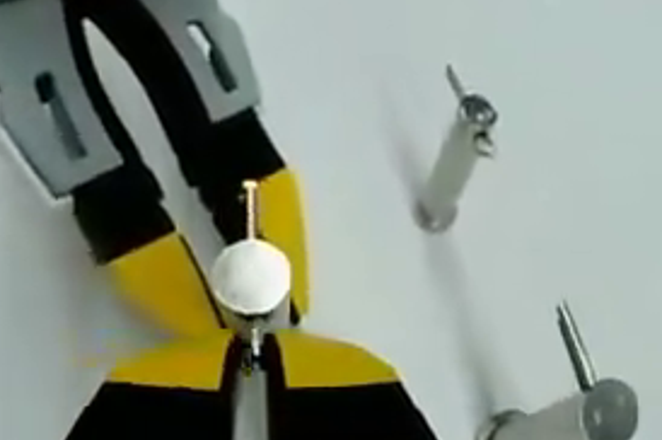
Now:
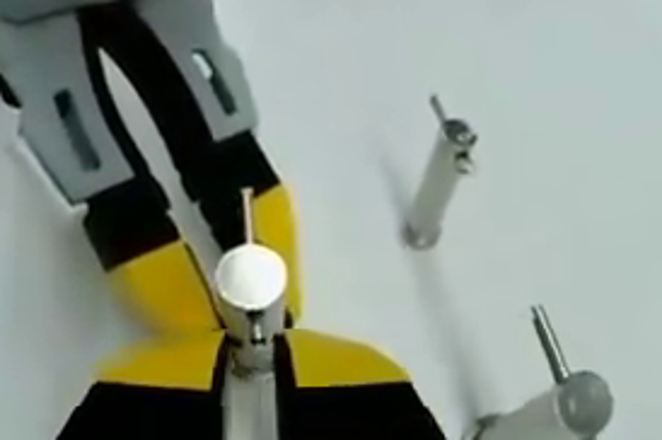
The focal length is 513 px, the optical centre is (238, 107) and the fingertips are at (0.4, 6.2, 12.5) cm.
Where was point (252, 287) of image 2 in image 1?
[251, 290]
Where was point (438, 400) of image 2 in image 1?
[448, 394]
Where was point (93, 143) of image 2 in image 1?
[78, 129]
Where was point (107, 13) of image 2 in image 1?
out of view
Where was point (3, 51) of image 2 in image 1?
out of view
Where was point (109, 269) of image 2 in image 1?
[102, 264]
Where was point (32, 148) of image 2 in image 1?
[12, 137]
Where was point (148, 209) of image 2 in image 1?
[140, 199]
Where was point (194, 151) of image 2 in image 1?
[192, 132]
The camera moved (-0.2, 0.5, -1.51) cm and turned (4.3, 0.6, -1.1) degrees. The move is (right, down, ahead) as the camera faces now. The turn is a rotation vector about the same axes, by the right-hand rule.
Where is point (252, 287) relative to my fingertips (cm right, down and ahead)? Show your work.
Same point in image 1: (251, 290)
Lens distortion: small
With the camera's turn undone = (251, 290) rotated by (-4.3, -0.6, 1.1) degrees = (242, 335)
Disparity in y = 335 − 287 = 48 px
Pixels from centre = 335 − 107 = 228 px
Depth = (focal length × move down − pixels from centre × move ahead) / disparity = (513 × 0.5 − 228 × (-1.51)) / 48 = (256.5 − (-344.28)) / 48 = 600.78 / 48 = 12.5 cm
Right of the camera ≈ 0.3 cm
Down from the camera ≈ 4.6 cm
From the fingertips = (right, down, depth) − fingertips = (0.3, 4.6, 12.5) − (0.4, 6.2, 12.5) = (-0.1, -1.6, 0.0) cm
Between the fingers? maybe
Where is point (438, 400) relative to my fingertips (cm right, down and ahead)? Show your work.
Same point in image 1: (448, 394)
Lens distortion: significant, but it mostly cancels in the depth
With the camera's turn undone = (448, 394) rotated by (-4.3, -0.6, 1.1) degrees = (445, 450)
Disparity in y = 450 − 400 = 50 px
Pixels from centre = 450 − 107 = 343 px
Depth = (focal length × move down − pixels from centre × move ahead) / disparity = (513 × 0.5 − 343 × (-1.51)) / 50 = (256.5 − (-517.93)) / 50 = 774.43 / 50 = 15.5 cm
Right of the camera ≈ 7.3 cm
Down from the camera ≈ 10.7 cm
From the fingertips = (right, down, depth) − fingertips = (7.3, 10.7, 15.5) − (0.4, 6.2, 12.5) = (6.9, 4.5, 3.0) cm
Between the fingers? no
